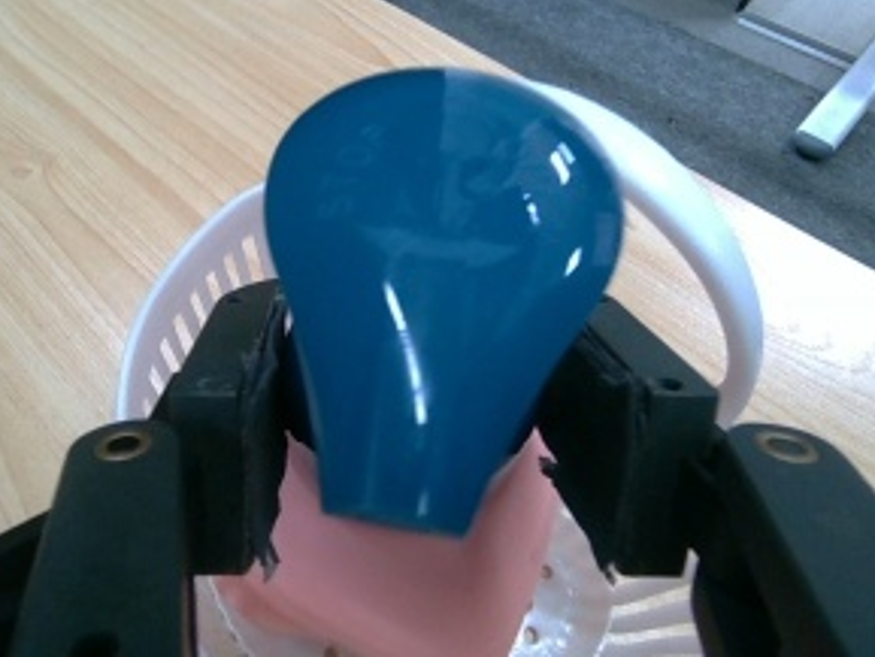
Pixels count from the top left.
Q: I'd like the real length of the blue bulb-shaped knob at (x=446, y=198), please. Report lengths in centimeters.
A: About 5.5cm.
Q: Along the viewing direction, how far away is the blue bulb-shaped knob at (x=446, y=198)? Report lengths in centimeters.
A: It's about 7.5cm away.
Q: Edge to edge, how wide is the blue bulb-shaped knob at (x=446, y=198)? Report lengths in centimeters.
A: The blue bulb-shaped knob at (x=446, y=198): about 3.7cm.
